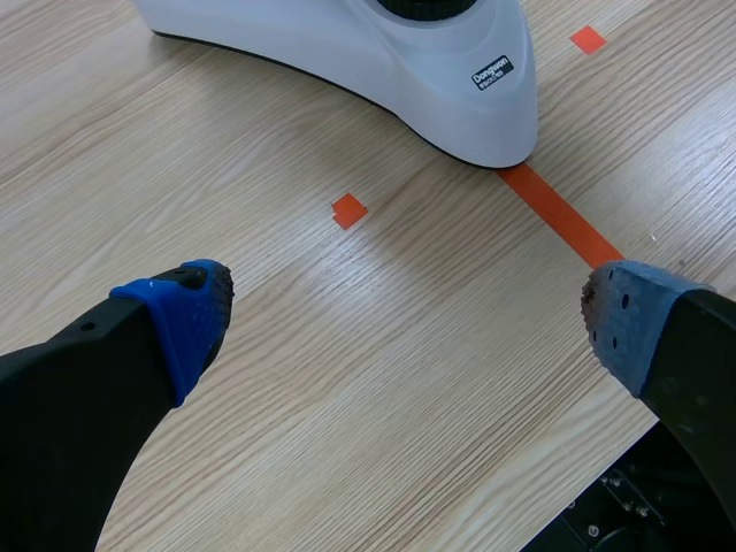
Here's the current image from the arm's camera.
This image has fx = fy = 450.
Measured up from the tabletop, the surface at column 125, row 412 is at 17.9 centimetres.
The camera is 26.1 centimetres above the tabletop.
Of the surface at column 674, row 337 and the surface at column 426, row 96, the surface at column 426, row 96 is lower.
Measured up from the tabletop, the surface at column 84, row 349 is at 19.3 centimetres.
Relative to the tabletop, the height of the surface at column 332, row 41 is 5.1 centimetres.
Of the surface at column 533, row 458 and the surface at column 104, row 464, the surface at column 533, row 458 is lower.
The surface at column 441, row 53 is 6.6 centimetres above the tabletop.
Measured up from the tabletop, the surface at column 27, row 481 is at 19.6 centimetres.
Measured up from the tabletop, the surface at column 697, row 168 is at 0.0 centimetres.
